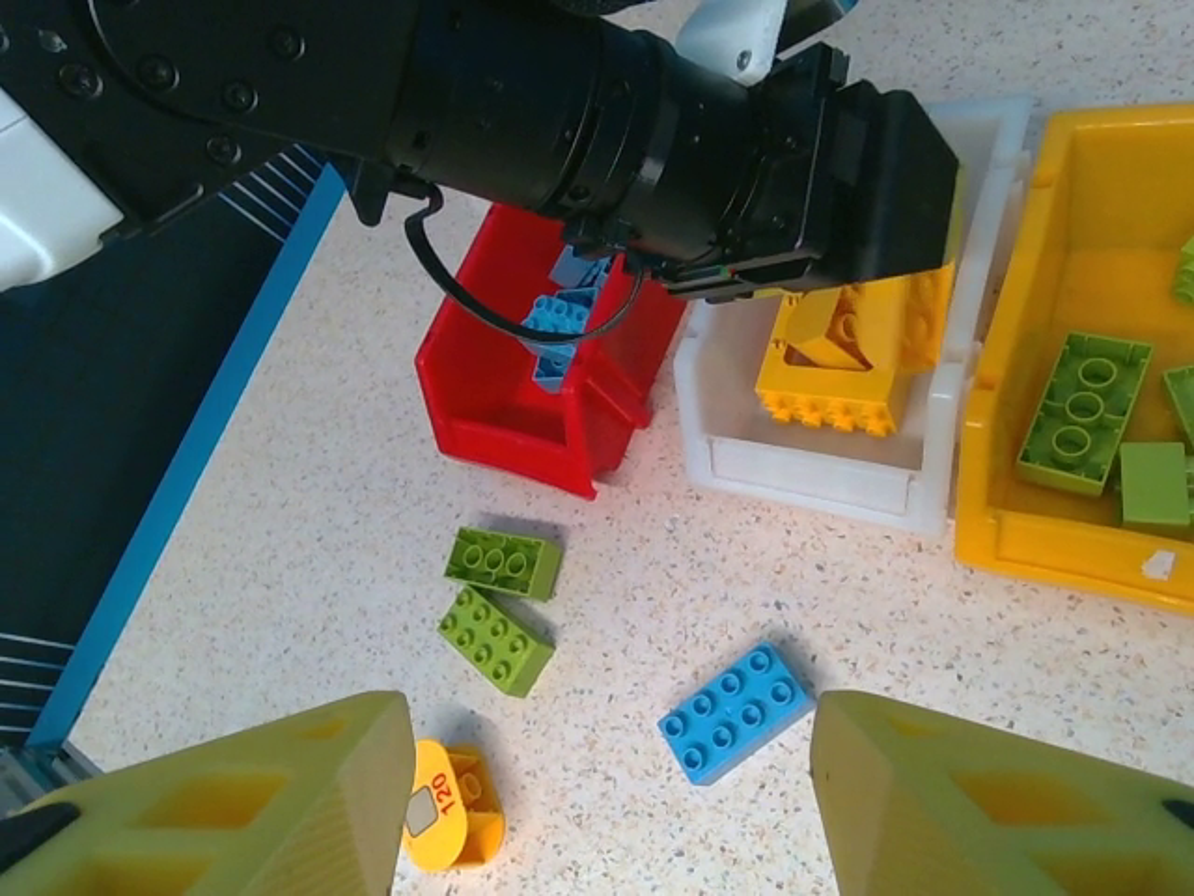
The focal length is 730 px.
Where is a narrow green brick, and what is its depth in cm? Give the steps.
Location: (1092, 391)
Edges: (1055, 489), (1110, 338)
Size in pixels = sqrt((1110 - 1055)**2 + (489 - 338)**2) = 161 px
Physical size ~ 6.8 cm
Depth = focal length * physical size / size in pixels = 730 * 6.8 / 161 = 30.8 cm
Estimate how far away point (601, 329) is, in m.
0.329
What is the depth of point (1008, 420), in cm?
27.8
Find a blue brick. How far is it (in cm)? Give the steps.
Location: (756, 699)
Edges: (677, 757), (791, 673)
Size in pixels = sqrt((791 - 677)**2 + (757 - 673)**2) = 142 px
Physical size ~ 6.2 cm
Depth = focal length * physical size / size in pixels = 730 * 6.2 / 142 = 31.9 cm
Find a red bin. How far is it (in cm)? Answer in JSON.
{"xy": [474, 391], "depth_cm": 45.5}
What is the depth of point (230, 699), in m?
0.505
